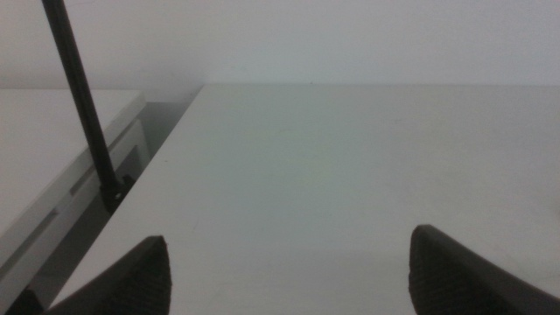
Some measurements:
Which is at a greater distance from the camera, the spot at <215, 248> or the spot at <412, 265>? the spot at <215, 248>
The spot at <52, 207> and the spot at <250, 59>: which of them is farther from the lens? the spot at <250, 59>
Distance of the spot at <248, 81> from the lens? 65.1 cm
